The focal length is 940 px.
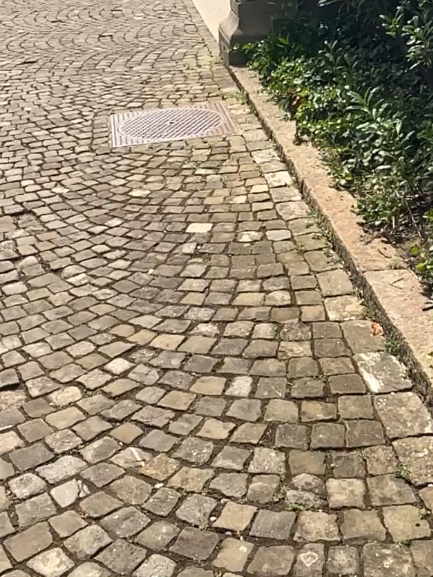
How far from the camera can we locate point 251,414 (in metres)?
2.54

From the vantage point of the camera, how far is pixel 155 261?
137 inches

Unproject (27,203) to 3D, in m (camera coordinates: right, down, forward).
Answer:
(-0.84, -0.38, 4.17)

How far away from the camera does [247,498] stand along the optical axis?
2.24m

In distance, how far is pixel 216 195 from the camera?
13.4 feet

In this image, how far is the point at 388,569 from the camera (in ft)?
6.53

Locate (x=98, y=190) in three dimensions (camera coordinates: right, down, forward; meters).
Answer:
(-0.54, -0.45, 4.27)

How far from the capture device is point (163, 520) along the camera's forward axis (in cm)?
219

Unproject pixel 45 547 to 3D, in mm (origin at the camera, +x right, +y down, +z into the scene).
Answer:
(-376, 563, 2137)

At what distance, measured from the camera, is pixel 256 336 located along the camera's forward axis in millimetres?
2928

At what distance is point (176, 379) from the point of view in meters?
2.73

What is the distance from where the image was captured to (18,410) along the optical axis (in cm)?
264
